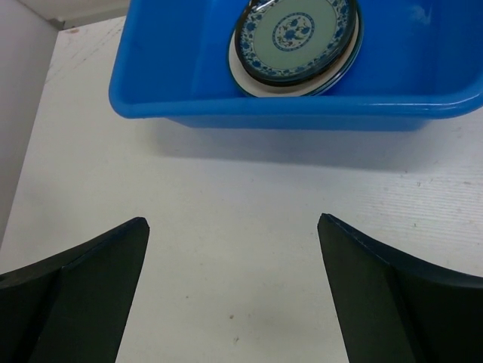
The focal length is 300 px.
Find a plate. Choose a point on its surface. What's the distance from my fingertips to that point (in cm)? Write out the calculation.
Where the fingertips would meet: pixel (232, 222), depth: about 14.9 cm
Plate: pixel (289, 41), depth: about 37.6 cm
Ahead = object depth - fingertip depth = 37.6 - 14.9 = 22.7 cm
Right of the fingertips: about 6.4 cm
Down from the fingertips: about -19.9 cm
Total distance = sqrt(ahead^2 + right^2 + down^2) = sqrt(22.7^2 + 6.4^2 + (-19.9)^2) = 30.9 cm
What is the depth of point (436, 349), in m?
0.06
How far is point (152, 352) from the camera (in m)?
0.41
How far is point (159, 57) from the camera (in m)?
0.41
